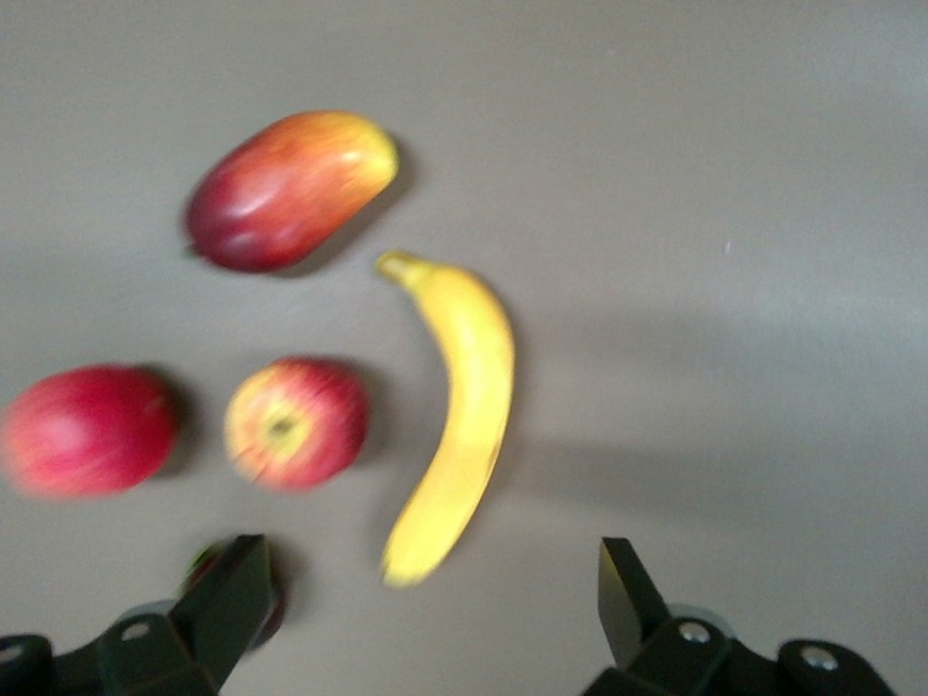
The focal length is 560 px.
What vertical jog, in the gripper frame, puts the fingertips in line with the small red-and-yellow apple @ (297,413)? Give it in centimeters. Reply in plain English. The gripper's vertical error to the small red-and-yellow apple @ (297,413), expressed in its own frame, is 2.2 cm up.
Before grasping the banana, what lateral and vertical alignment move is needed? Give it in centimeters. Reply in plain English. That's 0.9 cm to the right and 6.8 cm up.
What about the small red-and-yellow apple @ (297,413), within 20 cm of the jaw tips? yes
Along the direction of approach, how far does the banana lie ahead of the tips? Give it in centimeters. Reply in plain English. It's 14.2 cm.
